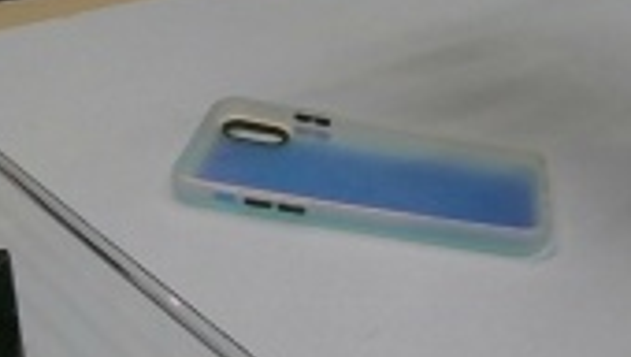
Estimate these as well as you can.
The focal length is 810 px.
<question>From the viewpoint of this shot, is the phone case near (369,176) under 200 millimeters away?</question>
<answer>No</answer>
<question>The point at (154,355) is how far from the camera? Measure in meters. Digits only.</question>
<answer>0.162</answer>
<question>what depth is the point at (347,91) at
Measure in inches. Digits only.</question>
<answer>16.3</answer>
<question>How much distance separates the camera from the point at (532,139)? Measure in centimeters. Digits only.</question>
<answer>38.4</answer>
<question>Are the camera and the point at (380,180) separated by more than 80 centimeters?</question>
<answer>No</answer>
